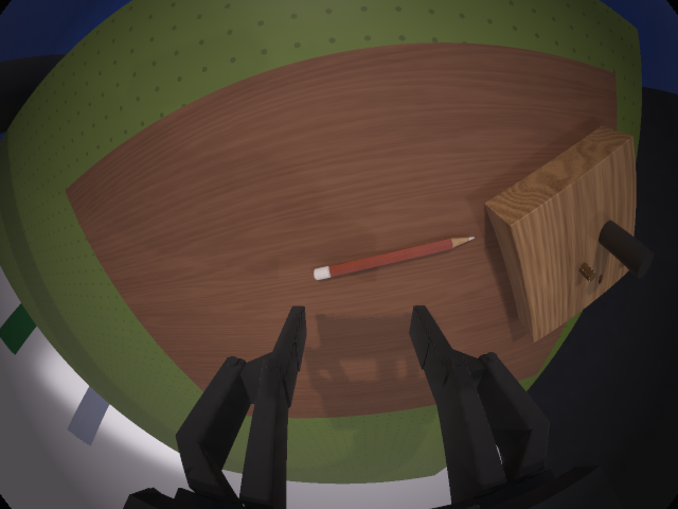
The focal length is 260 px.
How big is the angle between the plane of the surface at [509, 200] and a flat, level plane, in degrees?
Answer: 90 deg
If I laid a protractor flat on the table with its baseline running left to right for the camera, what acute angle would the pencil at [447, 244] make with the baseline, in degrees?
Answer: 16 deg
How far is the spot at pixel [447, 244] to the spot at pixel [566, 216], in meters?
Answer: 0.075 m
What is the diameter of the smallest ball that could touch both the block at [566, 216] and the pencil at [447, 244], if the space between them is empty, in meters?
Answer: 0.015 m
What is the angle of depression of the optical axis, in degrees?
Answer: 58 deg
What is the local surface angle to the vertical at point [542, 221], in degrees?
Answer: 90 deg
